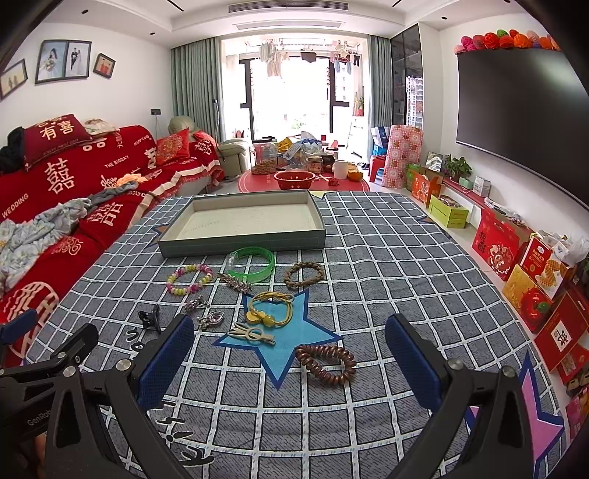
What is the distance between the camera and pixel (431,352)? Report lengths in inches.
2.7 inches
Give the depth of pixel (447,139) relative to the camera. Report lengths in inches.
75.5 inches
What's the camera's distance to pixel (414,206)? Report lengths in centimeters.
52.7 centimeters
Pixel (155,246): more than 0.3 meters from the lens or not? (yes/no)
yes
